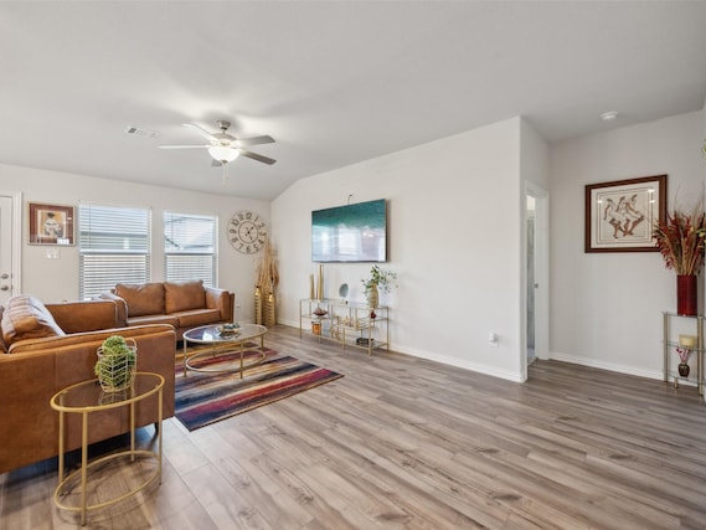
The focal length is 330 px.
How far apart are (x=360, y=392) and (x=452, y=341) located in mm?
1411

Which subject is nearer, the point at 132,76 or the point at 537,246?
the point at 132,76

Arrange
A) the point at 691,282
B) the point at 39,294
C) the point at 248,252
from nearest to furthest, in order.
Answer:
the point at 691,282 → the point at 39,294 → the point at 248,252

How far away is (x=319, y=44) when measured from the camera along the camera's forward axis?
2292 mm

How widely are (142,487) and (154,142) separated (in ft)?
12.1

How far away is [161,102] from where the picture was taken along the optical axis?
9.70 ft

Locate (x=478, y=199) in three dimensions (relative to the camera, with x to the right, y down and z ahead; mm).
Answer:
(1375, -728, 3693)

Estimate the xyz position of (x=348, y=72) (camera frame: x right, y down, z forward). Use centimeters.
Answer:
(-5, -155, 264)

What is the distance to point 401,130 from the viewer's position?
3757mm

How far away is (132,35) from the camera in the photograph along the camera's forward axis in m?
2.14

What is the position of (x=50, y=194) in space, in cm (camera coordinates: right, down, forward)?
(-398, -93, 414)

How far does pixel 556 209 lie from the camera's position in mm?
4150

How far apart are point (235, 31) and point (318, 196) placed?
133 inches

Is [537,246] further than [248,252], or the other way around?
[248,252]

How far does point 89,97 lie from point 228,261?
338 centimetres

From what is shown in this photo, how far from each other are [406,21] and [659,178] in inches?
127

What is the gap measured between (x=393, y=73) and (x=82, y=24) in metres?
2.16

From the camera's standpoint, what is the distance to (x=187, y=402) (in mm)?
2785

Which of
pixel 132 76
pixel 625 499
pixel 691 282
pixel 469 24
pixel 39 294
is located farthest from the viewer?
pixel 39 294

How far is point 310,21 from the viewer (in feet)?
6.86

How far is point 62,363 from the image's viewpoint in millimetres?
1787

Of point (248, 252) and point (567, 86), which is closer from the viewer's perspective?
point (567, 86)

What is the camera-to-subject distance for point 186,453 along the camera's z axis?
208 cm
